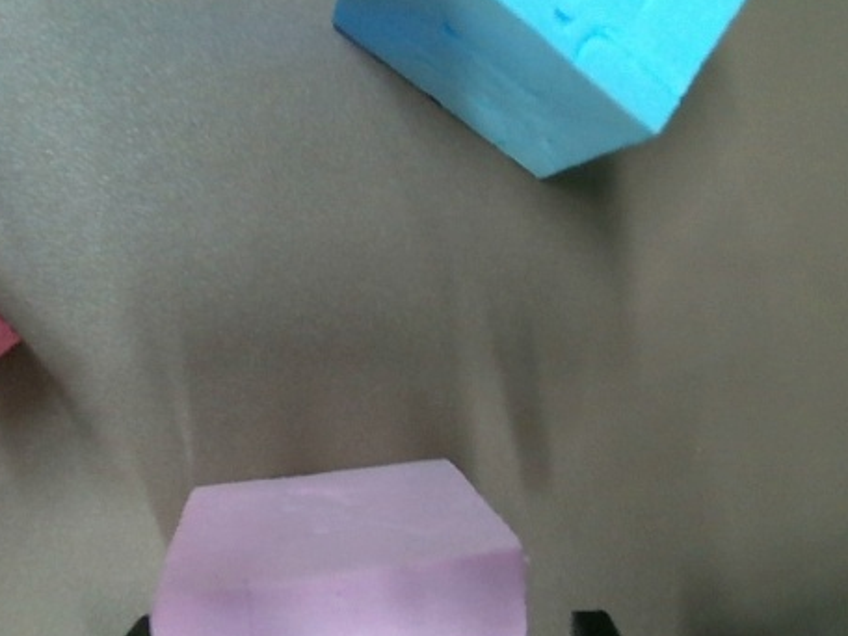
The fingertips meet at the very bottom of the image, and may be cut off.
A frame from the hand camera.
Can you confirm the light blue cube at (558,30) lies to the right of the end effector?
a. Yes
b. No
a. Yes
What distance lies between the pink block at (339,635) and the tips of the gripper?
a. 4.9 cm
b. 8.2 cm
a. 4.9 cm
